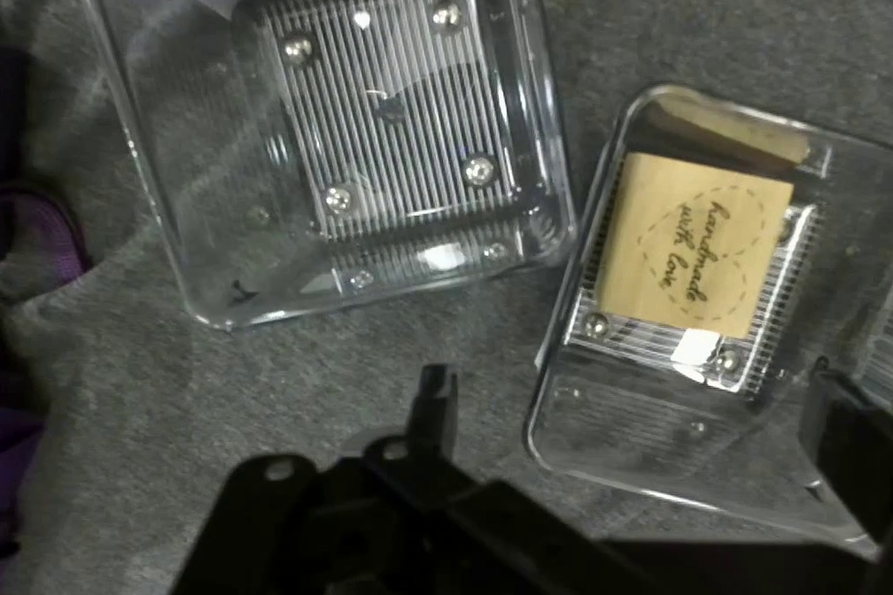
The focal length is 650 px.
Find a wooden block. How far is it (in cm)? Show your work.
Position in the image: (697, 213)
Edge pixels: (676, 326), (709, 166)
Span in the image = sqrt((709 - 676)^2 + (326 - 166)^2) = 163 px
Physical span ≈ 5.3 cm
Distance from the camera = focal length * physical span / span in the image = 650 * 5.3 / 163 = 21.1 cm
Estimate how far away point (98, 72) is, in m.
0.224
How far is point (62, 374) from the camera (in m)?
0.254
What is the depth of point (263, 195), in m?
0.236
